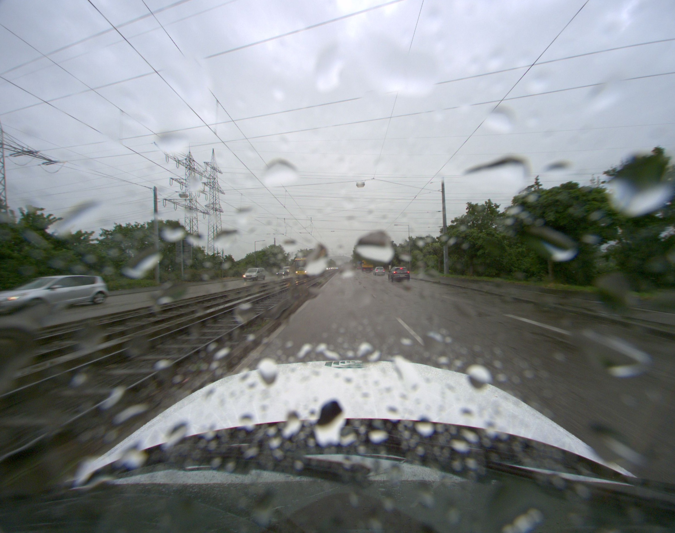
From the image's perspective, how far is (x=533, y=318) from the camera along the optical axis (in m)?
6.92

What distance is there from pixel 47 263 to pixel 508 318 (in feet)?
93.6

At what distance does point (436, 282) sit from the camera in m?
22.1

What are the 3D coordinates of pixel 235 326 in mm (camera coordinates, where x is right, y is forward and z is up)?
(-3132, 7427, -1775)

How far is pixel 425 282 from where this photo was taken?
22274 millimetres

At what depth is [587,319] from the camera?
658 centimetres

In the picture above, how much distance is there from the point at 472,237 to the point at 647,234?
33.5 ft

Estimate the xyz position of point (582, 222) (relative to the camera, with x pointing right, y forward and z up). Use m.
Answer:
(10.99, 11.58, 1.90)

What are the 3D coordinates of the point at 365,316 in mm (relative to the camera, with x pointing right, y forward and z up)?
(698, 7537, -1526)

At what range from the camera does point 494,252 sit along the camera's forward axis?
20493mm

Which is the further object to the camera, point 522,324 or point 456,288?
point 456,288

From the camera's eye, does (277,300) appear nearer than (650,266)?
Yes

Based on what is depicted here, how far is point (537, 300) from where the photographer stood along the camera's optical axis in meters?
9.52

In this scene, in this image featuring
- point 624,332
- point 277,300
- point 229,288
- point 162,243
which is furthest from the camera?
point 162,243

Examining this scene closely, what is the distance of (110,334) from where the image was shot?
7002 mm

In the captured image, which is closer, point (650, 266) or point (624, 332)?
point (624, 332)

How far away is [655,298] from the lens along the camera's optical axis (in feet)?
26.8

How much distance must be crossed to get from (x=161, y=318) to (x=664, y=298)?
662 inches

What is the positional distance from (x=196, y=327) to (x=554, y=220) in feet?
52.8

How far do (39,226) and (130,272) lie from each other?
7542 millimetres

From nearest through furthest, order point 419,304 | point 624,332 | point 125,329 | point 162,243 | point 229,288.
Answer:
point 624,332, point 125,329, point 419,304, point 229,288, point 162,243

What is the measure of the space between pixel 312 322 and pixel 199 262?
47.2 meters

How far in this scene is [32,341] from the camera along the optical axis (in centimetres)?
592
